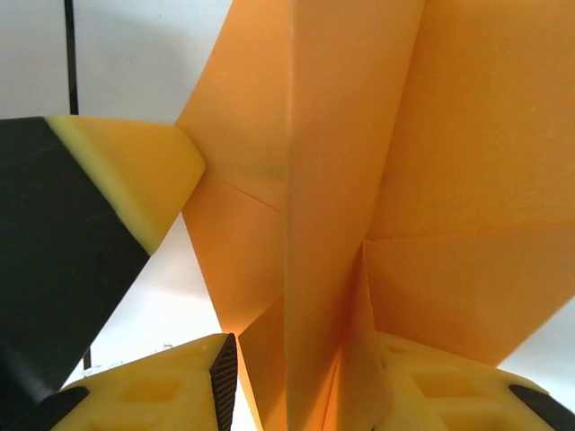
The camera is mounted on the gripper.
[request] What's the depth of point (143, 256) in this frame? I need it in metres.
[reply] 0.079
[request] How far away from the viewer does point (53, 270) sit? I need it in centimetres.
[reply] 6.9
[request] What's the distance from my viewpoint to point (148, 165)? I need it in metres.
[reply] 0.085
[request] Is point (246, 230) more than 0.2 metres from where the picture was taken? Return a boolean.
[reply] False
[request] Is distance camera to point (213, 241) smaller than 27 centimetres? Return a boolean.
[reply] True
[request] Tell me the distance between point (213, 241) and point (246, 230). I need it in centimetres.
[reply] 1.4
